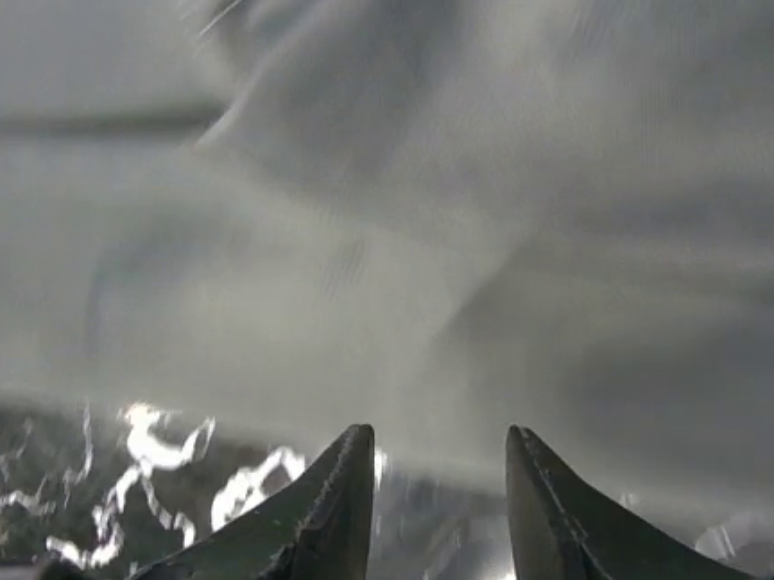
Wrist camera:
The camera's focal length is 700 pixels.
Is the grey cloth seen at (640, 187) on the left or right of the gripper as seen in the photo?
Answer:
My answer: right.
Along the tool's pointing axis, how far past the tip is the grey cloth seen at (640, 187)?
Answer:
The grey cloth seen at (640, 187) is 39 millimeters ahead.
